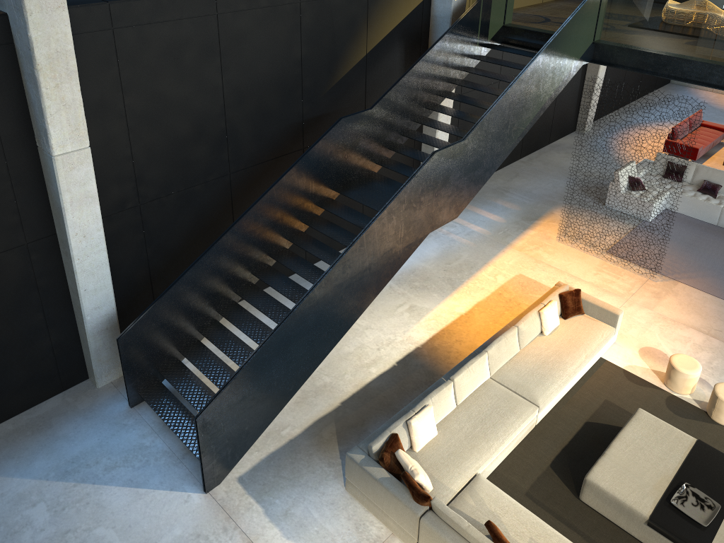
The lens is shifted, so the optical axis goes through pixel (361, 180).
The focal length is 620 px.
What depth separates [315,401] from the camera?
8105 millimetres

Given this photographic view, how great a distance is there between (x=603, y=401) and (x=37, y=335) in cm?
728

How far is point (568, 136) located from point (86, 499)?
46.4ft

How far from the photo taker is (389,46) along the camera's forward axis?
1061 centimetres

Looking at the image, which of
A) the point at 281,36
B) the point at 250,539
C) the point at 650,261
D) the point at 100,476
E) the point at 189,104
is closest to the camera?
the point at 250,539

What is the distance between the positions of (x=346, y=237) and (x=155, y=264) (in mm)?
2663

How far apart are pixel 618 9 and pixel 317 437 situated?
674 inches

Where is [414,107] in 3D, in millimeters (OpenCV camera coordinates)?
(866, -1212, 10197)

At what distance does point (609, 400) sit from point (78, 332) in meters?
7.02

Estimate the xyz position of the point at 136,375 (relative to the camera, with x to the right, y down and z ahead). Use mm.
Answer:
(-2851, 2460, 7830)

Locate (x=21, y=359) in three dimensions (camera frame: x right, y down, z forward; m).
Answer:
(-4.17, 2.19, 7.60)

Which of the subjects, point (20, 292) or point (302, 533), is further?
point (20, 292)

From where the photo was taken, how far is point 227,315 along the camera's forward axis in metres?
8.41

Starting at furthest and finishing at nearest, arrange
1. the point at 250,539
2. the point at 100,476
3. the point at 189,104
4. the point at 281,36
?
the point at 281,36
the point at 189,104
the point at 100,476
the point at 250,539

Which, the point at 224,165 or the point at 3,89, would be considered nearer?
the point at 3,89

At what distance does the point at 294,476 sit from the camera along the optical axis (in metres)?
7.08

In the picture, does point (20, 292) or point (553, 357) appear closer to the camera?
point (20, 292)

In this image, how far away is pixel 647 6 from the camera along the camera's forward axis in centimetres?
1906

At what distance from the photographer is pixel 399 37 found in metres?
10.7

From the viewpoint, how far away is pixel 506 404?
761 cm

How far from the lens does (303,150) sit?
9.94 metres

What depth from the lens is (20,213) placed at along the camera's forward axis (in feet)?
23.0

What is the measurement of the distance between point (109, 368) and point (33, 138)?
3288mm
